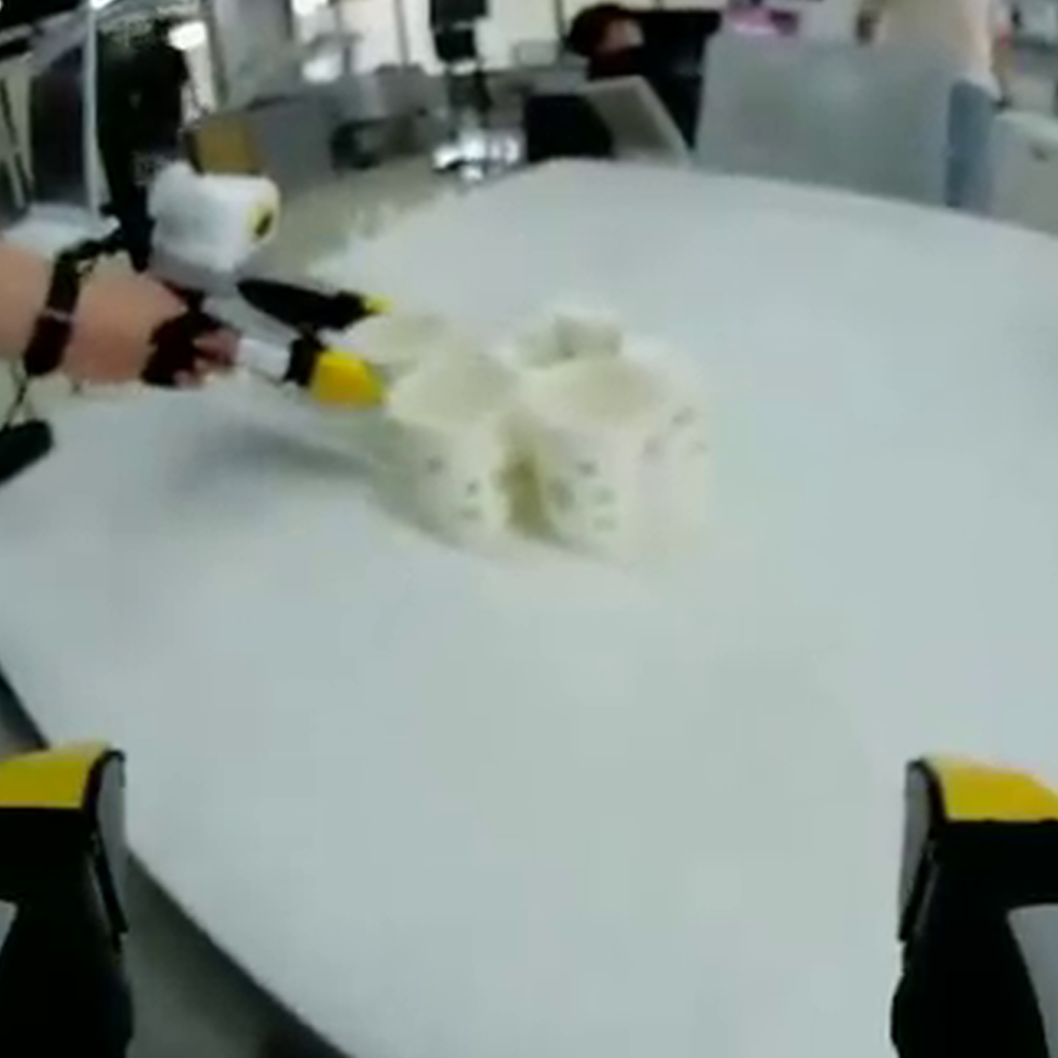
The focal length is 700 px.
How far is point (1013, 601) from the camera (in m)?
0.301
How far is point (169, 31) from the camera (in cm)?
448.8
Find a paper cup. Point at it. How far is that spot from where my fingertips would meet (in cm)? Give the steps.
Where the fingertips would meet: at (562, 743), depth ≈ 12.8 cm
Paper cup: at (446, 443), depth ≈ 35.7 cm
Forward = object depth − fingertip depth = 35.7 − 12.8 = 22.9 cm
Right of the fingertips ≈ -4.1 cm
Down from the fingertips ≈ -6.2 cm
Distance = √(forward² + right² + down²) = √(22.9² + (-4.1)² + (-6.2)²) = 24.1 cm
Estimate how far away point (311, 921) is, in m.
0.219
